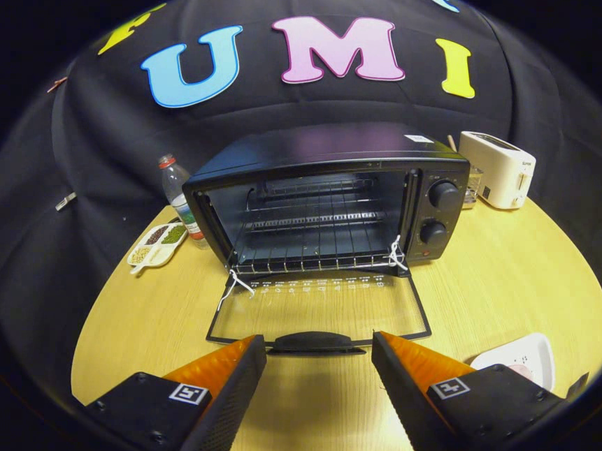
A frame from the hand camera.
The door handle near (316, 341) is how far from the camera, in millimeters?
Around 231 millimeters.
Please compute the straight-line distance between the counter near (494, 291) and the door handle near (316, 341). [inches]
11.1 inches
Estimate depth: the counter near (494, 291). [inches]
About 9.5 inches from the camera.
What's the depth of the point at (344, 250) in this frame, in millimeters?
Around 319 millimeters.
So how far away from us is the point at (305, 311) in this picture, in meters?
Estimated at 0.281 meters.
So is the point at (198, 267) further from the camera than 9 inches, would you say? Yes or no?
Yes
